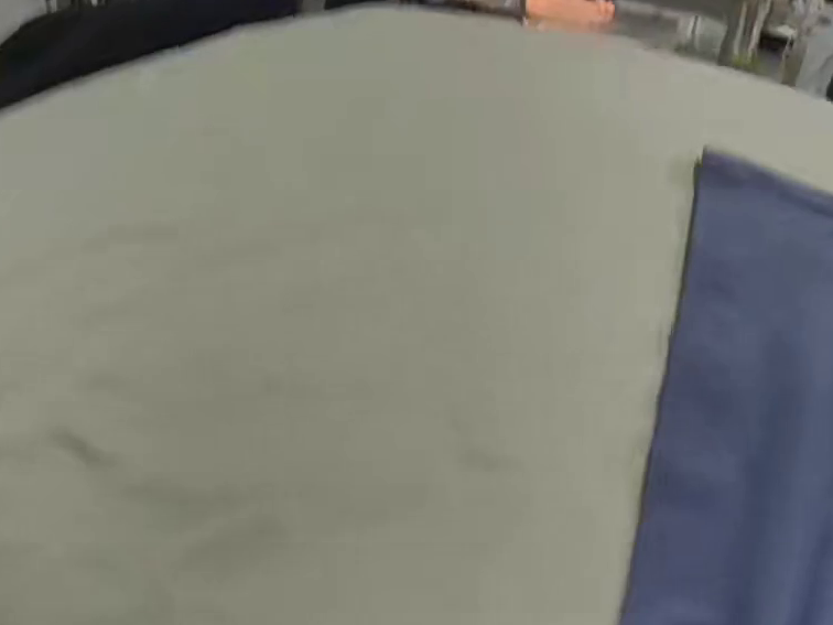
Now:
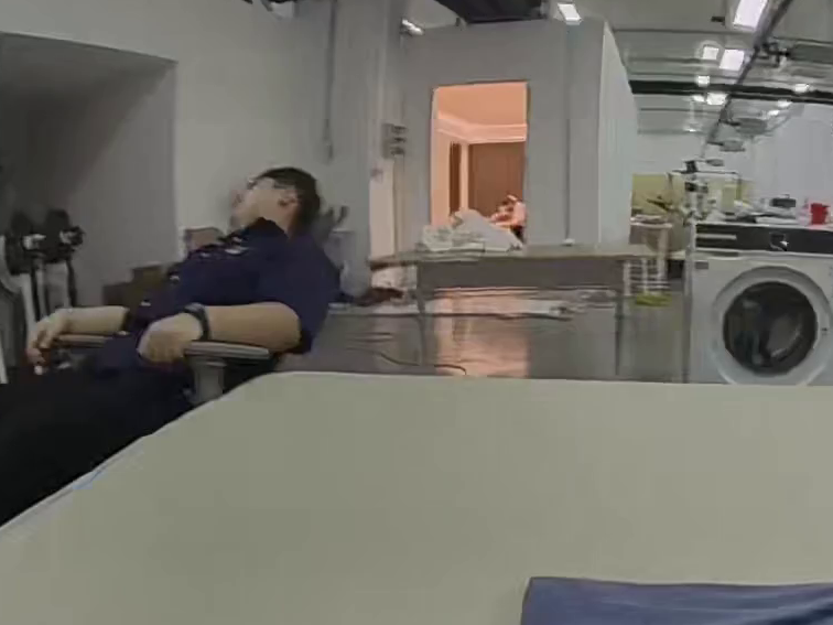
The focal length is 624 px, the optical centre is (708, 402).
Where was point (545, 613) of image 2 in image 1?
[720, 175]
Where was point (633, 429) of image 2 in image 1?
[772, 104]
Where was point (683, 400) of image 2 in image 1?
[817, 104]
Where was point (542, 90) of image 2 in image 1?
out of view
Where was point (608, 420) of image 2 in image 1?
[745, 94]
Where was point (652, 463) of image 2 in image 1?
[797, 128]
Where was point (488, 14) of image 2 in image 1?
out of view
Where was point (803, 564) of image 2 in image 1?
out of view
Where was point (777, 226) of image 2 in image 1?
out of view
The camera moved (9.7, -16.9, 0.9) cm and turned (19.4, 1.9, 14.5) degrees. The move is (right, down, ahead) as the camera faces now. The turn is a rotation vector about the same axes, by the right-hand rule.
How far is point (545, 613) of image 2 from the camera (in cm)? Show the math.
Same point in image 1: (720, 175)
Lens distortion: too large to triangulate
Depth by eye ≈ 45.2 cm
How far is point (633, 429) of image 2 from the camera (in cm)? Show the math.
Same point in image 1: (772, 104)
Lens distortion: too large to triangulate
Depth by eye ≈ 88.5 cm
